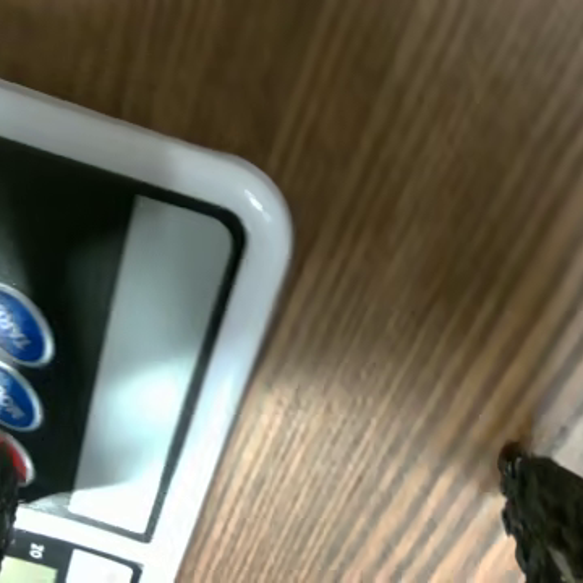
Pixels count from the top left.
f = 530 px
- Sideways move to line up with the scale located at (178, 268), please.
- left: 1.3 centimeters
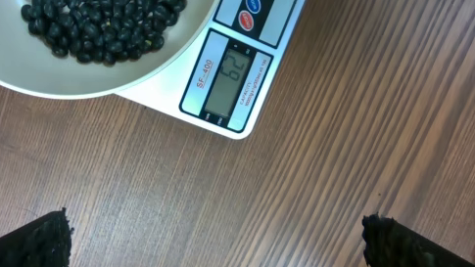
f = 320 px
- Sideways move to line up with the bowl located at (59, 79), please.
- left: 9.9 centimeters
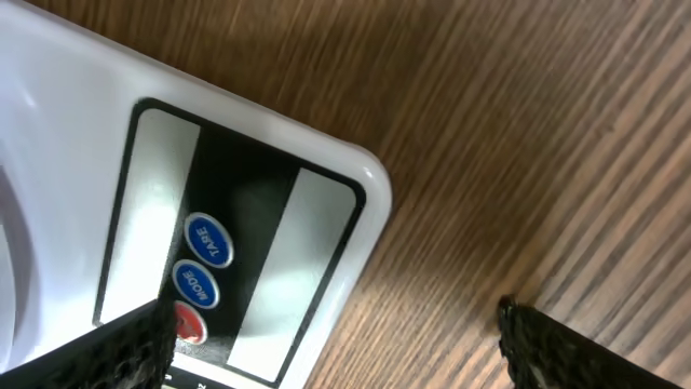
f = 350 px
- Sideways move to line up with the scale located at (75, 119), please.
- left: 6.1 centimeters
